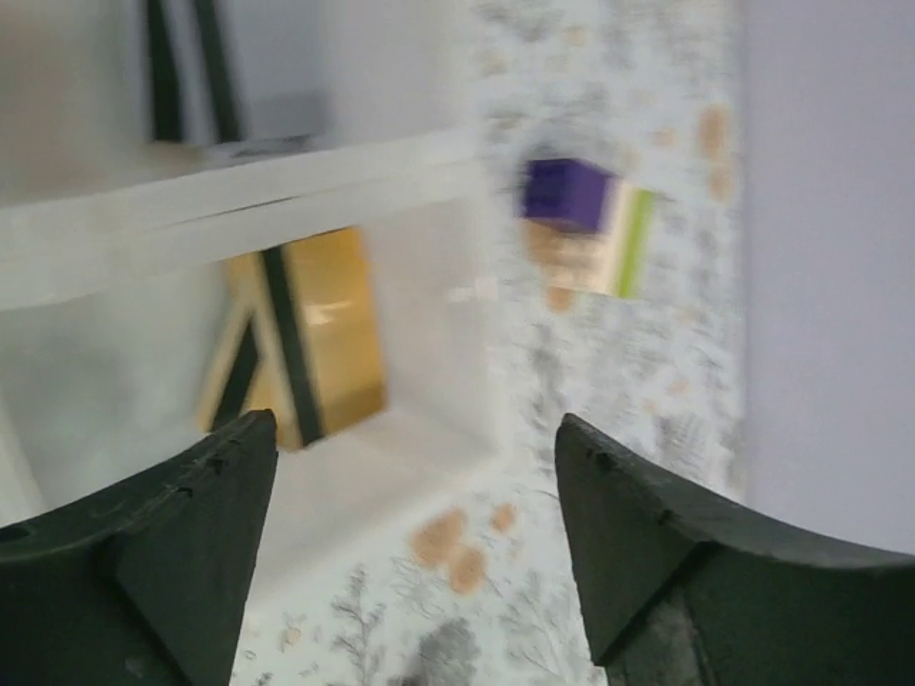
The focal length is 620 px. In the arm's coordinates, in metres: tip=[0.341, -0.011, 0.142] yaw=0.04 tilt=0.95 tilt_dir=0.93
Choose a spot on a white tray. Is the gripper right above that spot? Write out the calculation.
White tray: pixel (169, 215)
Going straight down, the gripper lands at: (214, 356)
Gap right in the image: about -0.039 m
Gap up in the image: about 0.051 m
Image right, in the arm's axes = (cos(yaw), sin(yaw)) = (cos(0.04), sin(0.04)) = (0.999, 0.040)
Image up, in the arm's axes = (-sin(yaw), cos(yaw)) = (-0.040, 0.999)
Move = gap right * image right + gap up * image up = -0.039 * (0.999, 0.040) + 0.051 * (-0.040, 0.999) = (-0.041, 0.049) m
Goal = tip + move = (0.341, -0.011) + (-0.041, 0.049) = (0.300, 0.038) m
Length of the move = sqrt((-0.041)^2 + 0.049^2) = 0.064 m
Lined up (within 0.02 m)? 0.064 >= 0.02, so no
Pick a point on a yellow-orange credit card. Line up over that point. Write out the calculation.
Yellow-orange credit card: pixel (338, 322)
Going straight down, the gripper lands at: (214, 356)
Gap right in the image: about 0.052 m
Gap up in the image: about 0.009 m
Image right, in the arm's axes = (cos(yaw), sin(yaw)) = (cos(0.04), sin(0.04)) = (0.999, 0.040)
Image up, in the arm's axes = (-sin(yaw), cos(yaw)) = (-0.040, 0.999)
Move = gap right * image right + gap up * image up = 0.052 * (0.999, 0.040) + 0.009 * (-0.040, 0.999) = (0.052, 0.011) m
Goal = tip + move = (0.341, -0.011) + (0.052, 0.011) = (0.393, 0.000) m
Length of the move = sqrt(0.052^2 + 0.011^2) = 0.053 m
Lined up already (within 0.02 m)? 0.053 >= 0.02, so no
